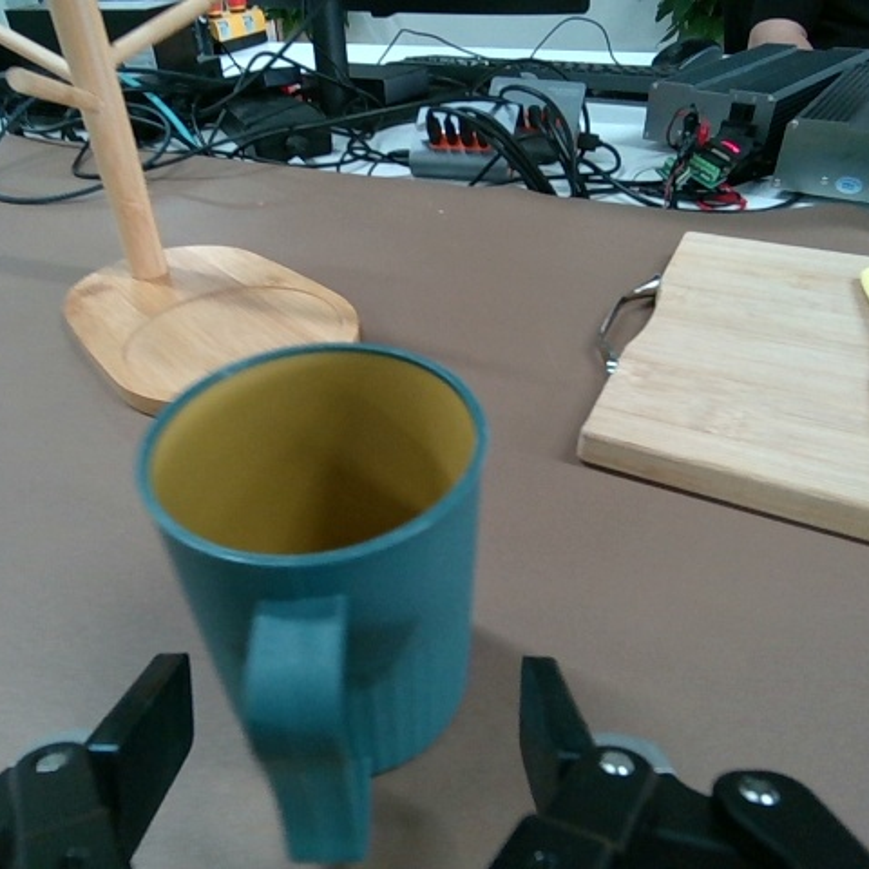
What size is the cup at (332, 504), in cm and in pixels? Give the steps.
True size: about 11.9 cm
Edge pixels: (270, 352), (430, 743)
Size in pixels = sqrt((430 - 270)^2 + (743 - 352)^2) = 422 px
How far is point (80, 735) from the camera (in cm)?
21.3
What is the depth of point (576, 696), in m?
0.215
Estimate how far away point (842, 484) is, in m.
0.260
